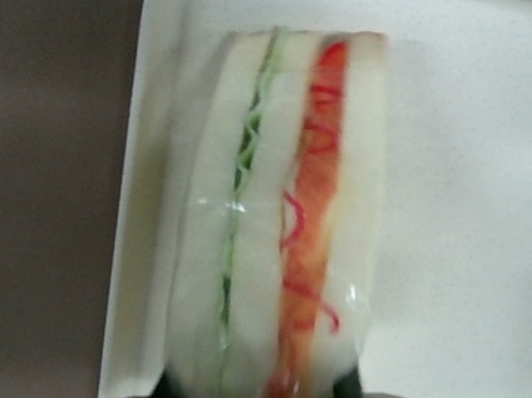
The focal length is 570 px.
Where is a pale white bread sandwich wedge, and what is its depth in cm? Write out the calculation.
Position in the image: (278, 229)
Opposite edges: (179, 249), (374, 277)
Span in pixels = sqrt((374 - 179)^2 + (277 - 249)^2) = 197 px
Physical span: about 4.7 cm
Depth = focal length * physical span / span in pixels = 570 * 4.7 / 197 = 13.6 cm
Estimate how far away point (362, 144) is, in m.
0.14
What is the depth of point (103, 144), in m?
0.20
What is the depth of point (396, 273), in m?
0.22
